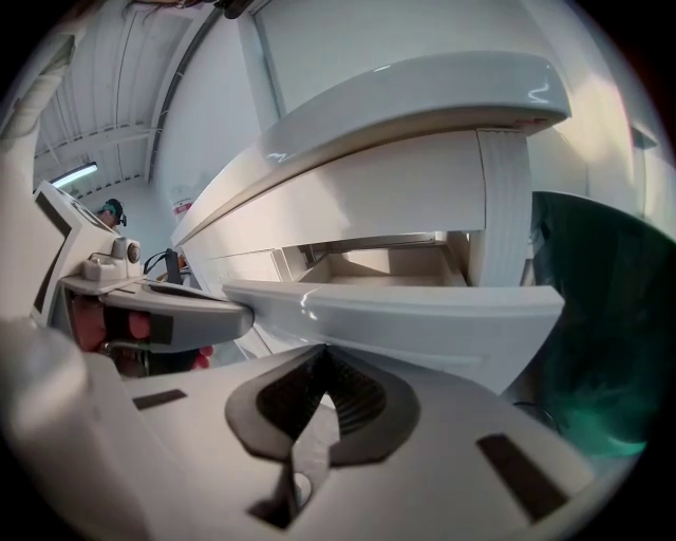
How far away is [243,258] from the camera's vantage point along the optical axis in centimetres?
31.7

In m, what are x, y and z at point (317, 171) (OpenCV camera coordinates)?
(-0.017, -0.107, 0.159)

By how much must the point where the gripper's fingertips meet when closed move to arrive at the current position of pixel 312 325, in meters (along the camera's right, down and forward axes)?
(-0.008, -0.013, 0.002)

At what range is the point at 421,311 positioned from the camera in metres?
0.07

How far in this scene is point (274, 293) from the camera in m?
0.12

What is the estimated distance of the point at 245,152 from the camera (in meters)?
0.15

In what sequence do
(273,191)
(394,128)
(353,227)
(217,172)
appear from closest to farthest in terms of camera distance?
(394,128), (353,227), (273,191), (217,172)

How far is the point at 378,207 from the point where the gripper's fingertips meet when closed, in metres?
0.13

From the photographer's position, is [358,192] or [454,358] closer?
[454,358]

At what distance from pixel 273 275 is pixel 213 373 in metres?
0.24

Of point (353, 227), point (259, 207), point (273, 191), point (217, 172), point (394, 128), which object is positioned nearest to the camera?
point (394, 128)

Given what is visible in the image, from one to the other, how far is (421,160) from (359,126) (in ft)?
0.20

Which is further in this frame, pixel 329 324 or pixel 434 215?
pixel 434 215

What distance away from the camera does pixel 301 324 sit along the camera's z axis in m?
0.11

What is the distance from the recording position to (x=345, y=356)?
88 mm

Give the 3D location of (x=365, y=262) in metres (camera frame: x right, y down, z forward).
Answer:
(0.067, -0.013, 0.317)

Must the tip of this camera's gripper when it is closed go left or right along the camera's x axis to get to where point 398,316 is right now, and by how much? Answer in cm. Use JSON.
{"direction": "right", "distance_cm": 4.3}

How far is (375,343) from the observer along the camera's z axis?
0.300 ft

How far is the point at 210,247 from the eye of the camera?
39.0 cm

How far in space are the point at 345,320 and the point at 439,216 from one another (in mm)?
124

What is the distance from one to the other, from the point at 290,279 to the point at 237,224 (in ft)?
0.49

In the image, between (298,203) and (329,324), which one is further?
(298,203)

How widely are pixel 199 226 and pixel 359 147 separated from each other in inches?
15.57

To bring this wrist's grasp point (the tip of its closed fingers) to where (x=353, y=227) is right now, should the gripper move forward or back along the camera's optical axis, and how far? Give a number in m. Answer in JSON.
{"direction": "forward", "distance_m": 0.066}

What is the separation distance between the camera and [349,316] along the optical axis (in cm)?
9.5

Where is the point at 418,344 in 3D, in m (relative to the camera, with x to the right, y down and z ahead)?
(0.049, 0.043, 0.078)

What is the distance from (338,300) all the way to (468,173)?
5.85 inches
